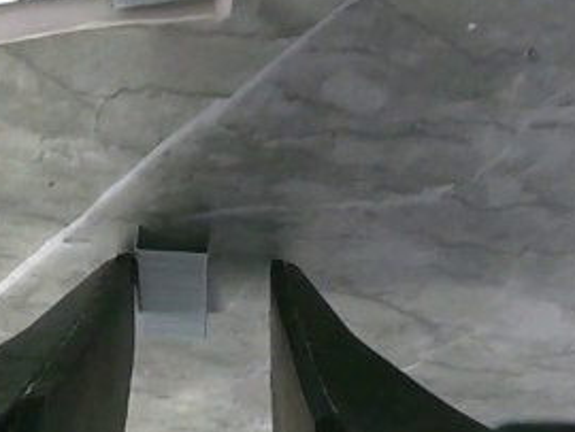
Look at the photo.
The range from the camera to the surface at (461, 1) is 114 millimetres.
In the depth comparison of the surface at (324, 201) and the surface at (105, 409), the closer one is the surface at (105, 409).
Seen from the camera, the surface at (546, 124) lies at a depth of 130 millimetres.
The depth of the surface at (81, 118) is 127 millimetres.
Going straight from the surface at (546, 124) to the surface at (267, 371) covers 80 millimetres.
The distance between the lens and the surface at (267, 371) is 178 millimetres.
